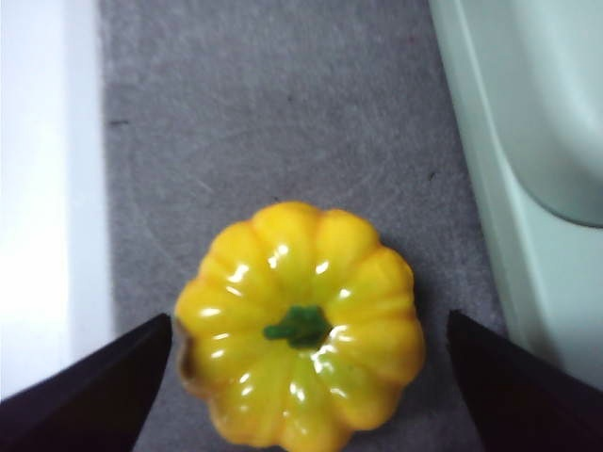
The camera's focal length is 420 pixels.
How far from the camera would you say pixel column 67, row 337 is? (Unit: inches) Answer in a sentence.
Measured from the camera, pixel column 67, row 337 is 6.9 inches away.
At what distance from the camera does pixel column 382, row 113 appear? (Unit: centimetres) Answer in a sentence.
Pixel column 382, row 113 has a depth from the camera of 19.5 centimetres.
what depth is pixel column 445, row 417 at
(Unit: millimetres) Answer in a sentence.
The distance from the camera to pixel column 445, row 417 is 165 millimetres.
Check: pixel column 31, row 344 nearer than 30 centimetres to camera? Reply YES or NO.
YES
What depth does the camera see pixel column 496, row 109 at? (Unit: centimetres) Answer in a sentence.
In camera coordinates, pixel column 496, row 109 has a depth of 13.0 centimetres.
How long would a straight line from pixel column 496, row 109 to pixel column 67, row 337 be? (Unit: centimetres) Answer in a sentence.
From pixel column 496, row 109 to pixel column 67, row 337 it is 18.1 centimetres.
